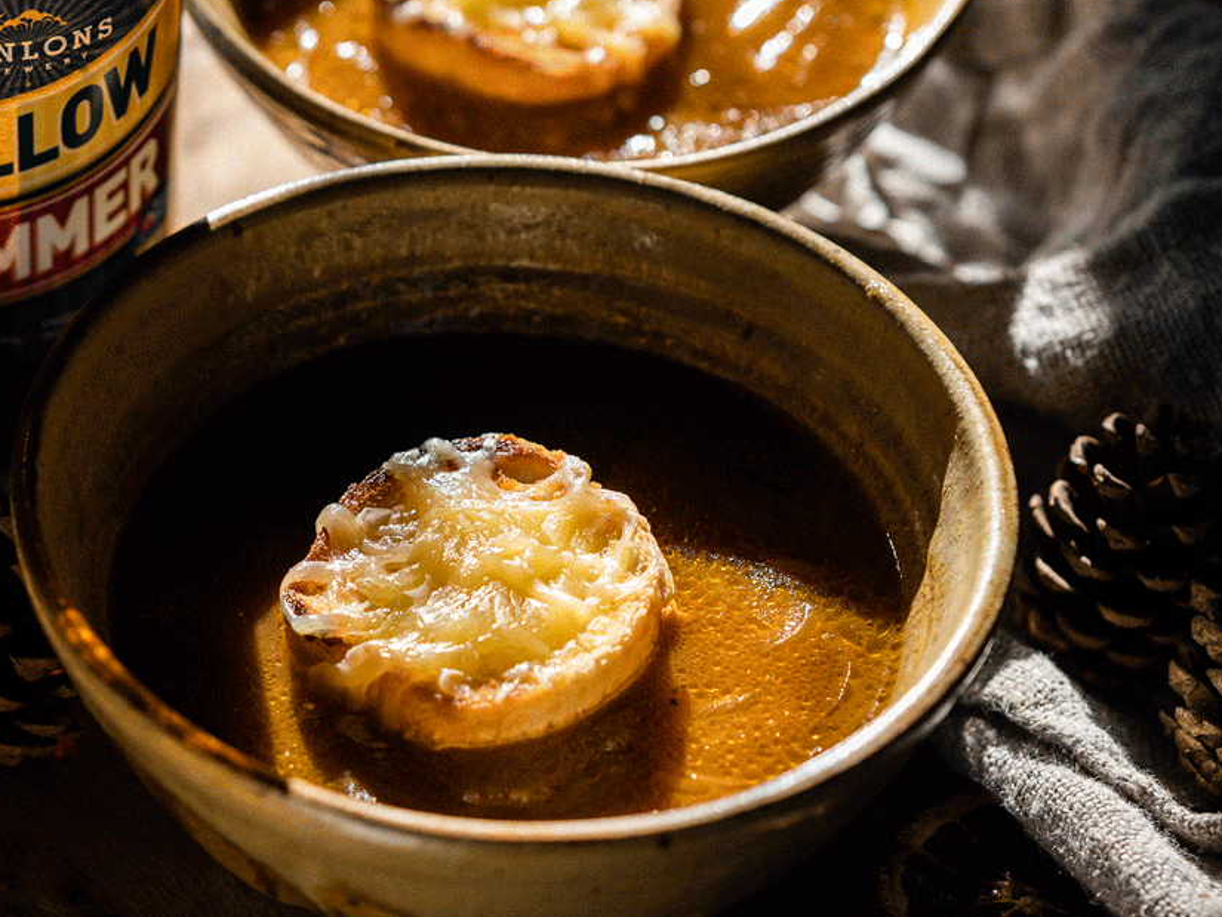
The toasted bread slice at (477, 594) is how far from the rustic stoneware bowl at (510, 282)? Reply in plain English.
distance from the rustic stoneware bowl at (510, 282) to the toasted bread slice at (477, 594) is roughly 7.5 cm
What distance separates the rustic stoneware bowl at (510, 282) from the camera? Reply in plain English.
The estimated depth of the rustic stoneware bowl at (510, 282) from the camera is 60.3 cm.
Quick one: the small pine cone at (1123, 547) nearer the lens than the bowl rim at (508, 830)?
No.
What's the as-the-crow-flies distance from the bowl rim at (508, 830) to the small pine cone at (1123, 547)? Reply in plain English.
Going straight from the bowl rim at (508, 830) to the small pine cone at (1123, 547) covers 16.6 cm.
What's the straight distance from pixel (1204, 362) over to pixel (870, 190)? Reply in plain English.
Pixel (1204, 362) and pixel (870, 190) are 12.7 cm apart.
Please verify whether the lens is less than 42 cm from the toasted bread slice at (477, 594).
No.
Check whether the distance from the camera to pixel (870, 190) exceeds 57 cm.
Yes.
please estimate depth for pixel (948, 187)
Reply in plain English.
From where the picture was taken, pixel (948, 187) is about 74.3 cm away.
